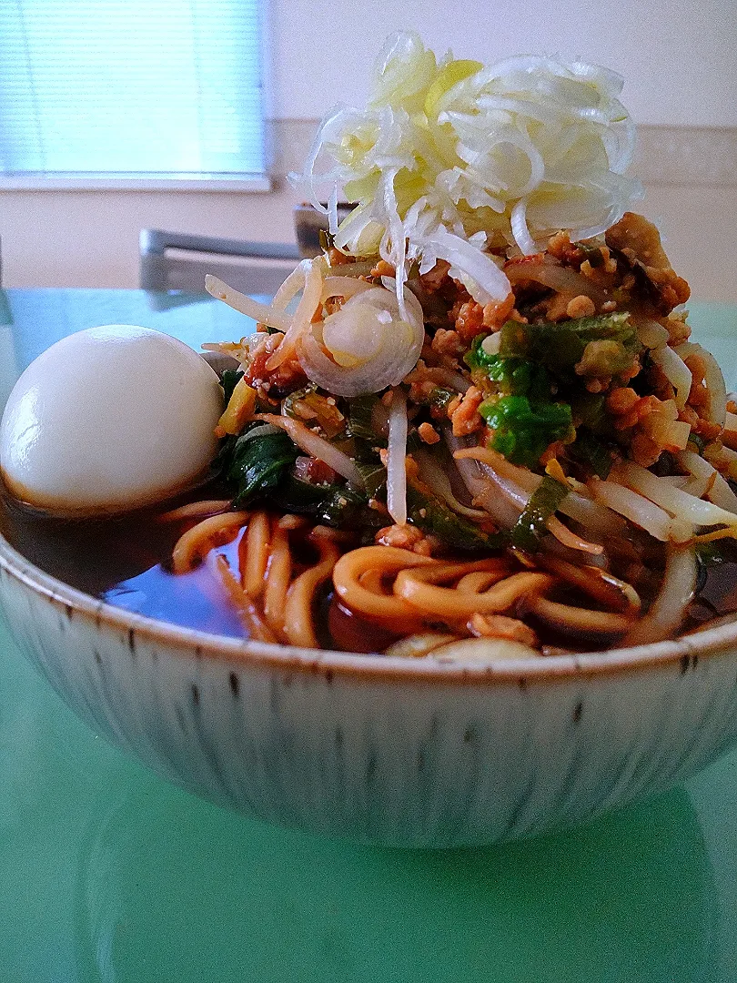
Q: distance between the spinach leaf at <258, 465> and the shredded white leek at <475, 159>?
Answer:
8.3 cm
the camera and the shredded white leek at <475, 159> more than 50 cm apart? Return a boolean.
Answer:
false
The spinach leaf at <258, 465> — depth?
Answer:
26.4 cm
Find the distance between the spot at <586, 100> and the camera.
Answer:
25.3 cm
So how far away from us is the spot at <465, 521> in this picture?
Answer:
24.6 cm
